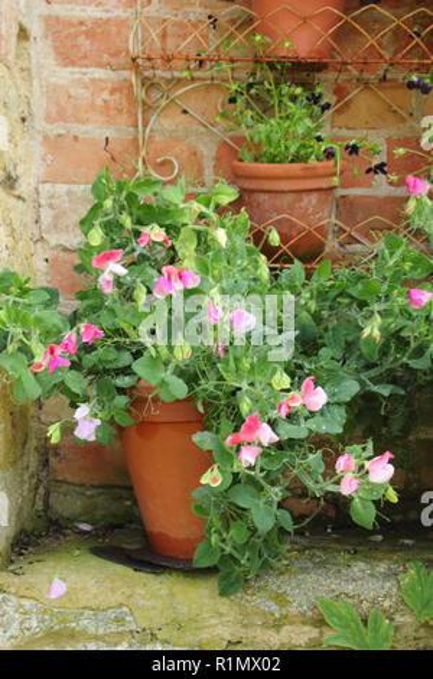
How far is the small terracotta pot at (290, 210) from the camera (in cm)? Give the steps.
Endpoints: (234, 182), (337, 182)
True size ~ 13.3 cm
Size in the image = 337 - 234 = 103 px
Focal length ~ 2110 px
Depth = focal length * true size / size in the image = 2110 * 13.3 / 103 = 272.5 cm
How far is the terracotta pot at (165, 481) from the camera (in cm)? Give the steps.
Endpoints: (149, 385), (187, 558)
True size ~ 22.4 cm
Size in the image = sqrt((187 - 149)**2 + (558 - 385)**2) = 177 px
Depth = focal length * true size / size in the image = 2110 * 22.4 / 177 = 267.0 cm
